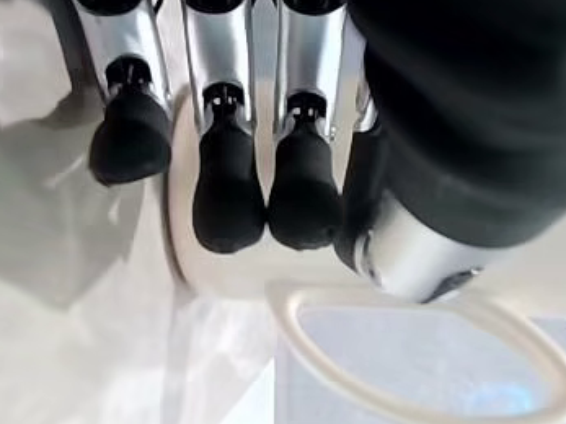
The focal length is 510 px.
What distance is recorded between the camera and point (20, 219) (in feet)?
0.34

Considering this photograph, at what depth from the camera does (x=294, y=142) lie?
14.3 centimetres

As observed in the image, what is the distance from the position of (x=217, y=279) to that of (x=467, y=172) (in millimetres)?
135

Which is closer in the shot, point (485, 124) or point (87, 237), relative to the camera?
point (485, 124)

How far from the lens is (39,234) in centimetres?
11.2

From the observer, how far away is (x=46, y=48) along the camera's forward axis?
0.362 ft

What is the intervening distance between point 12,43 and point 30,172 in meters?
0.03

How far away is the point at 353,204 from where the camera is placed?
0.426 feet

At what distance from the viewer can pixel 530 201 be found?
3.07 inches

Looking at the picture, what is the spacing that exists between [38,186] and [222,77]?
0.194ft

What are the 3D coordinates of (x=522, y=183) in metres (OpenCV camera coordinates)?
(0.034, -0.004, 0.074)

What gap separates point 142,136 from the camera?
12.0cm

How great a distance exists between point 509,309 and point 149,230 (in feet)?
0.41

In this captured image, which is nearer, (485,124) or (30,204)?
(485,124)

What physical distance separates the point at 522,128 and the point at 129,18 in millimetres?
90

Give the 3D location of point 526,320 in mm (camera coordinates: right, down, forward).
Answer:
(89, 39, 194)

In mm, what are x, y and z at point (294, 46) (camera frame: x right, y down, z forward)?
(3, -42, 128)

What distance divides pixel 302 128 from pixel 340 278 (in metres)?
0.07

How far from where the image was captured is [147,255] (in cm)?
17.5

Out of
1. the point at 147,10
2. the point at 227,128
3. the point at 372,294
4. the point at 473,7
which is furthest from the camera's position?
the point at 372,294

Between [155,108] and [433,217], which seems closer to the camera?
[433,217]

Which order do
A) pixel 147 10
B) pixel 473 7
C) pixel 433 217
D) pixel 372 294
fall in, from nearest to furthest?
pixel 473 7, pixel 433 217, pixel 147 10, pixel 372 294

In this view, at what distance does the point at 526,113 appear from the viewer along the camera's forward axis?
0.203 feet
